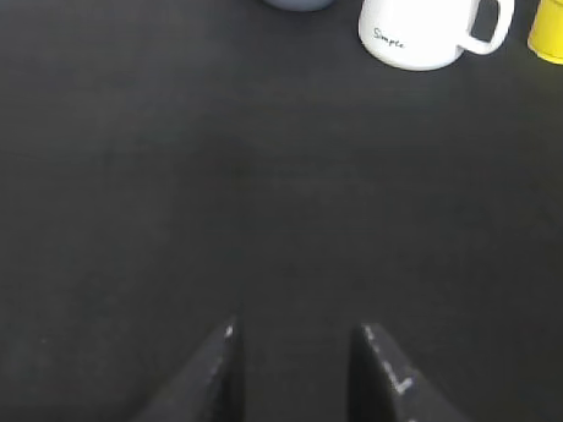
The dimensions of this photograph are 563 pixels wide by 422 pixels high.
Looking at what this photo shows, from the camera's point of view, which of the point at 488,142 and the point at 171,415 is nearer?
the point at 171,415

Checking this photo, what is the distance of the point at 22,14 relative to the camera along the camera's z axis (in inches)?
18.54

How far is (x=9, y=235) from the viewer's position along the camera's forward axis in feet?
1.093

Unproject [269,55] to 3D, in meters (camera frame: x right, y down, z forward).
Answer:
(-0.009, -0.119, 0.459)

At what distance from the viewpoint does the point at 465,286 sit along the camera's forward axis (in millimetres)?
331

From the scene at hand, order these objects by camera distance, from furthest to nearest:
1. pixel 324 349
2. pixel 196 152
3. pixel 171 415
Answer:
pixel 196 152 → pixel 324 349 → pixel 171 415

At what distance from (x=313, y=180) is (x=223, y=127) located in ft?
0.243

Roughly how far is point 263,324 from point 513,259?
5.90 inches

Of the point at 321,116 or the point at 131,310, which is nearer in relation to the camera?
the point at 131,310

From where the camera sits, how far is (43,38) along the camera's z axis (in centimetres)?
45.3

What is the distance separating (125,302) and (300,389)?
0.100 metres

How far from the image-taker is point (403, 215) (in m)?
0.362

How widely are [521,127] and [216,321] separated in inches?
10.24

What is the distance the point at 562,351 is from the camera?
31.0cm

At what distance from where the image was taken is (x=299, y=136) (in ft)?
1.318

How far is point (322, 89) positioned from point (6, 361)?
270mm

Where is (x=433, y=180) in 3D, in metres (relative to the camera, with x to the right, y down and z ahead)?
(0.097, -0.020, 0.383)

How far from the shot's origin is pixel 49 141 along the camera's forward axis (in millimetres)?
383

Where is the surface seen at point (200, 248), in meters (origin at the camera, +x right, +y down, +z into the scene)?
(-0.045, 0.021, 0.336)

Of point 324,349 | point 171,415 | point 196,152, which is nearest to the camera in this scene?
point 171,415

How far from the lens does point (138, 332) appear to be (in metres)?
0.300

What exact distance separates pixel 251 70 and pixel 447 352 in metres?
0.249
